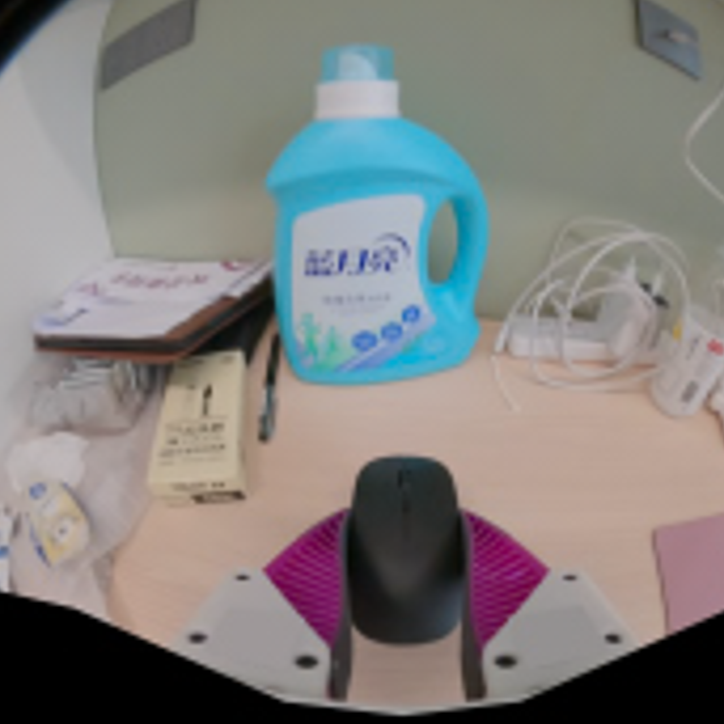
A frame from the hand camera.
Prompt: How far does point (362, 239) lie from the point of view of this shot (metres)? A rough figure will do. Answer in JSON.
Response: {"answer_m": 0.25}

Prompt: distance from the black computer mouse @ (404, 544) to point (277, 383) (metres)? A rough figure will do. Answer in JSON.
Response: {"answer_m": 0.24}

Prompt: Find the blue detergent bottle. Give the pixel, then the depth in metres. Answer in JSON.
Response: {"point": [374, 239], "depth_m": 0.25}

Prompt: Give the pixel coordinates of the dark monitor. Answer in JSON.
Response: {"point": null}

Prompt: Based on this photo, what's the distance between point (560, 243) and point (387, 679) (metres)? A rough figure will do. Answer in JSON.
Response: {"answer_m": 0.41}

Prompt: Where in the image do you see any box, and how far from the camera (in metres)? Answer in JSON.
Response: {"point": [209, 429], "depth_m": 0.26}

